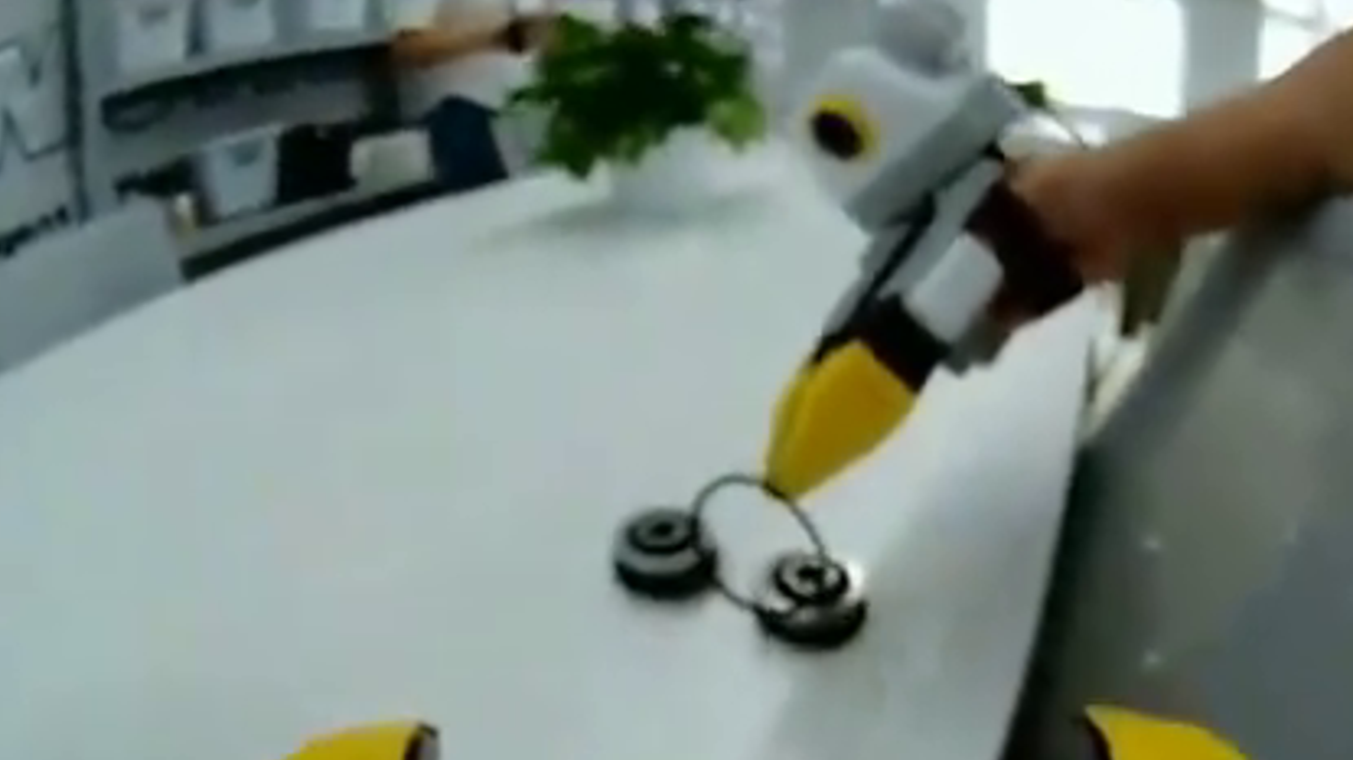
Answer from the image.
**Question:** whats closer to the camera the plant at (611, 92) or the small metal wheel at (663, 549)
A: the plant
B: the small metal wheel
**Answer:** B

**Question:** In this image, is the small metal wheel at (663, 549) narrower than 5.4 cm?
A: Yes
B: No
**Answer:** A

